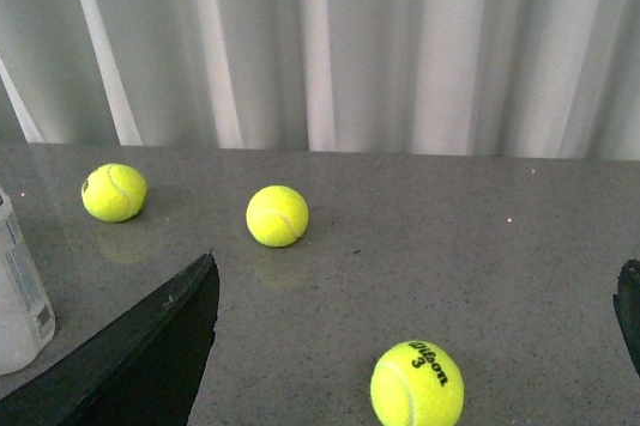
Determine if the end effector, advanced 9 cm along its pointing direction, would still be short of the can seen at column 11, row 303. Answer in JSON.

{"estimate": true}

